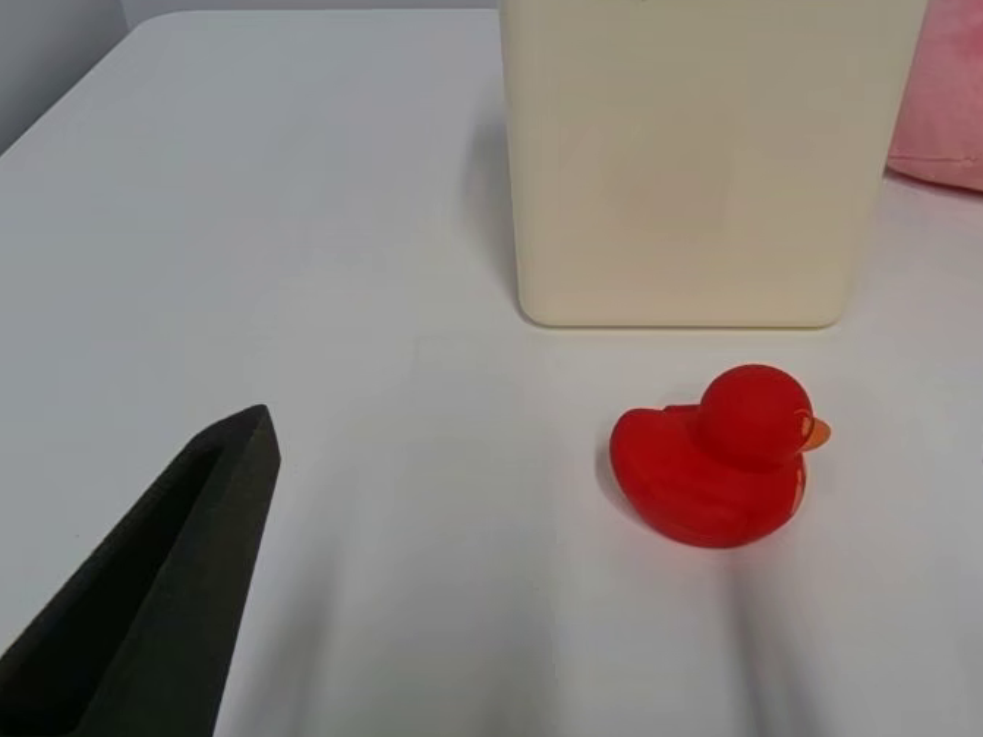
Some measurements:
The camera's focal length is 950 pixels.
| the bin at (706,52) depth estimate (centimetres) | 25.0 |
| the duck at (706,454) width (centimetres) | 5.3 |
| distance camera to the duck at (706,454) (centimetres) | 24.4 |
